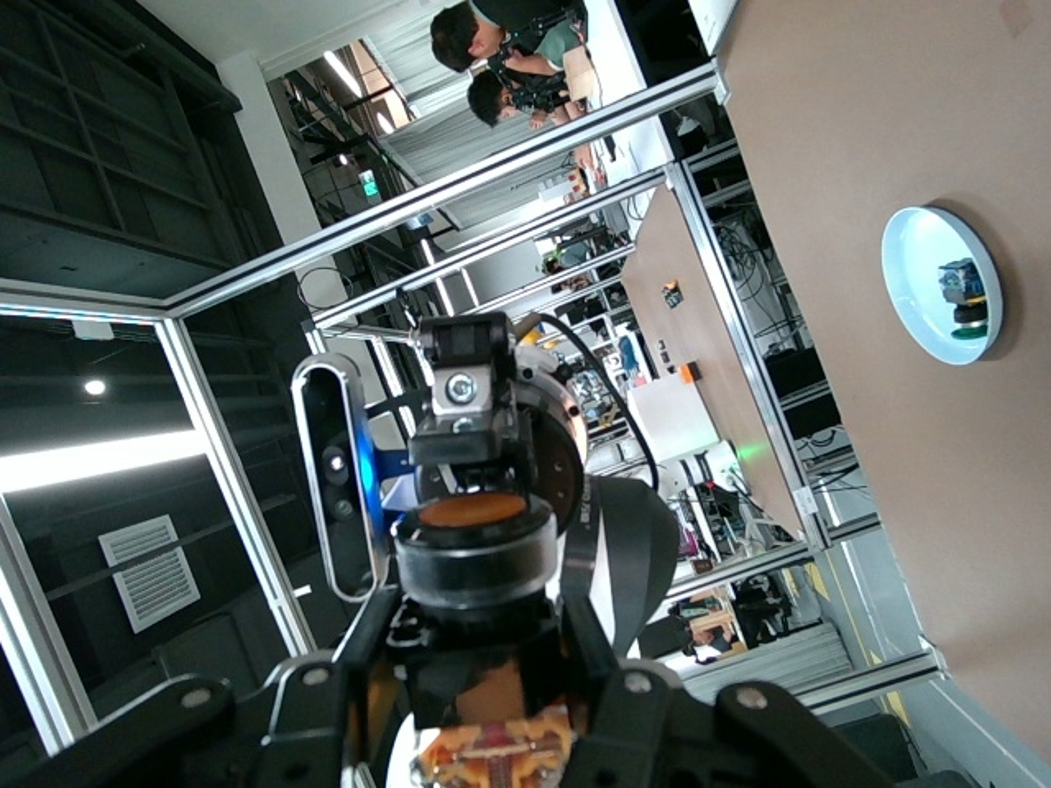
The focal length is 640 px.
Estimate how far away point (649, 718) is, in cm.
10.5
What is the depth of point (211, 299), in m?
1.268
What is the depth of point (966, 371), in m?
0.728
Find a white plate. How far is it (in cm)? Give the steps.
Location: (925, 238)
Edge pixels: (912, 207), (973, 360)
Size in pixels = √((973 - 912)² + (360 - 207)²) = 165 px
True size ≈ 17.8 cm
Distance from the camera = focal length · true size / size in pixels = 640 · 17.8 / 165 = 69.0 cm
